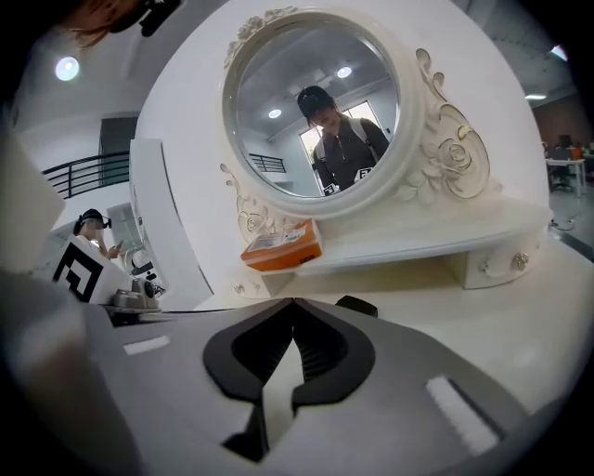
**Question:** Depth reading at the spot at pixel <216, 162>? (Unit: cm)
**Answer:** 42.5 centimetres.

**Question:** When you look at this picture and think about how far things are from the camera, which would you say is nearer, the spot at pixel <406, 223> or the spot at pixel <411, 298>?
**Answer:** The spot at pixel <411, 298>.

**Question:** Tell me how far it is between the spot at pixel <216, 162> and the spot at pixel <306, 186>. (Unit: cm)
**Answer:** 35.3 centimetres.

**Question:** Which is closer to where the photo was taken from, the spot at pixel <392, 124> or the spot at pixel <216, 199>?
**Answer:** The spot at pixel <392, 124>.

